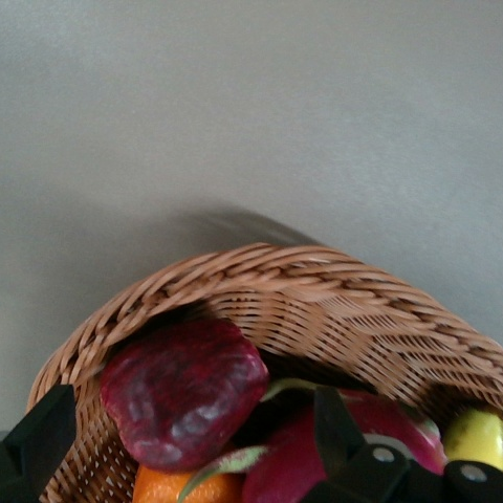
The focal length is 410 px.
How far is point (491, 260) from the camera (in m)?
0.257
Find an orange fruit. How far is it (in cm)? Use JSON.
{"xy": [165, 487], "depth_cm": 21.1}
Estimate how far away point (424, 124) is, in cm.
22.9
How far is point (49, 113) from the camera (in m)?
0.216
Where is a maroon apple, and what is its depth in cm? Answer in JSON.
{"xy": [183, 390], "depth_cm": 18.3}
